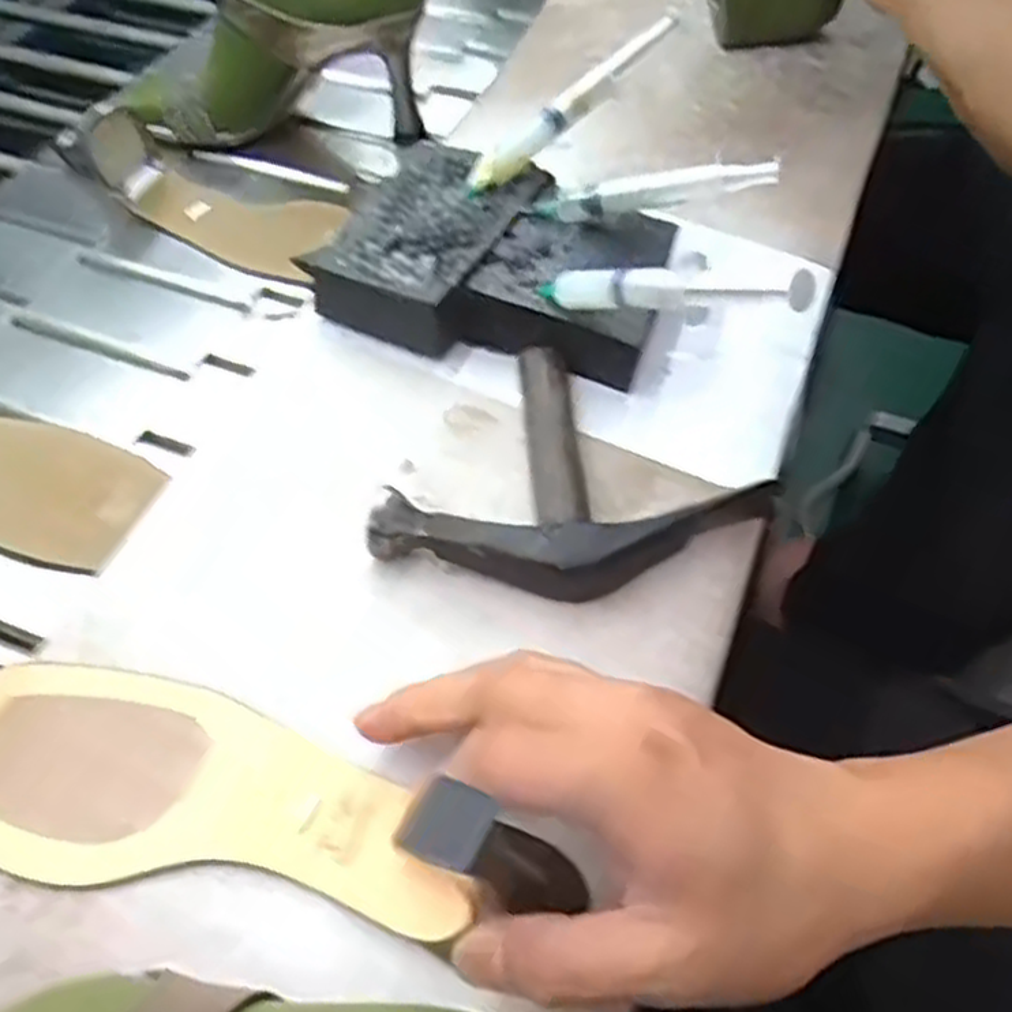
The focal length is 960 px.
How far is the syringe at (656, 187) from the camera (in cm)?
47.4
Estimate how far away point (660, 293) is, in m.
0.393
